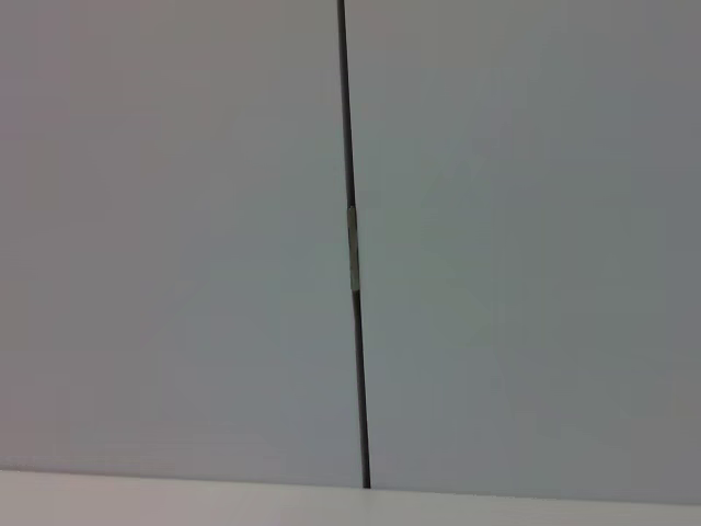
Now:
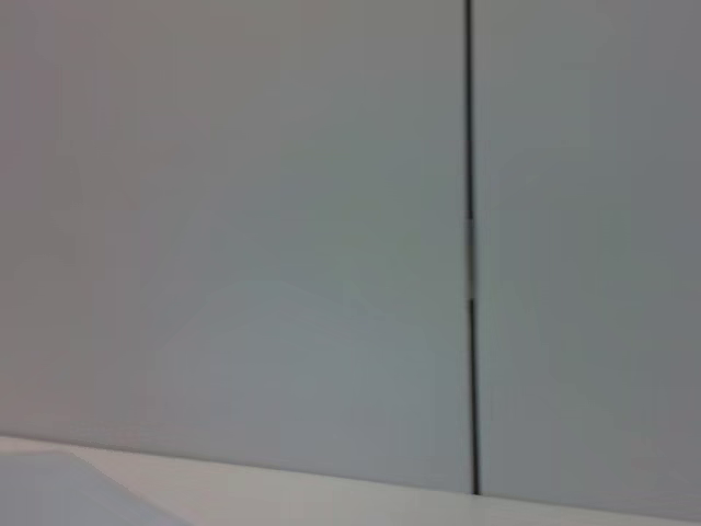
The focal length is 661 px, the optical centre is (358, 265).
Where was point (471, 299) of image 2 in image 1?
[357, 291]
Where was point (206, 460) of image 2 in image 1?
[89, 472]
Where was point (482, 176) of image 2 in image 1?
[361, 163]
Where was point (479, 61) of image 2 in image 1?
[351, 43]
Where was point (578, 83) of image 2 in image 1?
[451, 66]
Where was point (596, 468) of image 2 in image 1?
[485, 454]
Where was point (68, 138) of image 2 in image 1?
out of view
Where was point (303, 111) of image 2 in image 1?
[172, 96]
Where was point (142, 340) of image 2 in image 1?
[12, 347]
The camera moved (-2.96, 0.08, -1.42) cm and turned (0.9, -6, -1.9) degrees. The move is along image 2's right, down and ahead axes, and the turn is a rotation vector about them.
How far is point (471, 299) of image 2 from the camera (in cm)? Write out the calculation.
Same point in image 1: (357, 291)
Lens distortion: small
Without the rotation = (357, 291) rotated by (-0.9, 6, 1.9) degrees = (425, 303)
Parallax in x = 425 − 471 = -46 px
Pixels from centre = 425 − 358 = 67 px
Depth = (focal length × move right − pixels from centre × move ahead) ÷ parallax = (661 × (-2.96) − 67 × (-1.42)) ÷ (-46) = (-1956.56 − (-95.14)) ÷ (-46) = -1861.42 ÷ (-46) = 40.5 cm
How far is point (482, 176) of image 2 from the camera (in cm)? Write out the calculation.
Same point in image 1: (361, 163)
Lens distortion: small
Without the rotation = (361, 163) rotated by (-0.9, 6, 1.9) degrees = (434, 174)
Parallax in x = 434 − 482 = -48 px
Pixels from centre = 434 − 358 = 76 px
Depth = (focal length × move right − pixels from centre × move ahead) ÷ parallax = (661 × (-2.96) − 76 × (-1.42)) ÷ (-48) = (-1956.56 − (-107.92)) ÷ (-48) = -1848.64 ÷ (-48) = 38.5 cm
